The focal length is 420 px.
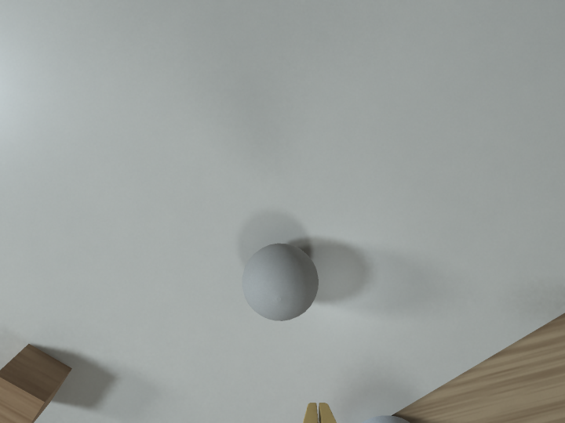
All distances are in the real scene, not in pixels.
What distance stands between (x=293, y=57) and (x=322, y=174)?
0.065 meters

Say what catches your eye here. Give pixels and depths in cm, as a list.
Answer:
- block (29, 385): 25.3 cm
- ball (280, 282): 21.6 cm

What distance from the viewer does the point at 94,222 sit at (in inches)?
9.99

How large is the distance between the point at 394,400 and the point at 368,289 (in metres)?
0.083

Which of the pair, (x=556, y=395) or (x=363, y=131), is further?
(x=556, y=395)

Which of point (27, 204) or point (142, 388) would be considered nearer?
point (27, 204)

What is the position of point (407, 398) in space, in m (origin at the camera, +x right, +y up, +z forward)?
(0.083, -0.124, 0.280)

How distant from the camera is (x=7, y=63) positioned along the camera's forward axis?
0.758ft

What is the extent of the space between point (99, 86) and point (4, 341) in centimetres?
18.0

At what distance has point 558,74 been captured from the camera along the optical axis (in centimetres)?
22.5

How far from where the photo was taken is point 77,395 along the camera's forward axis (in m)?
0.286

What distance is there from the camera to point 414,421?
28.7 cm

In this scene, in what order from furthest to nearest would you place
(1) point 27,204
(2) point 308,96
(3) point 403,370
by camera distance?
1. (3) point 403,370
2. (1) point 27,204
3. (2) point 308,96

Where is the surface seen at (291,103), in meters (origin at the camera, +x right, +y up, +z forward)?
(0.005, 0.059, 0.232)

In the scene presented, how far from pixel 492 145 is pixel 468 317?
107 mm

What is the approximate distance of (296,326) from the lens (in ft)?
0.879

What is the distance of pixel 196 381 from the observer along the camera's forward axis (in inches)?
11.06

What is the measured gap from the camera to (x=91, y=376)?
0.282 m
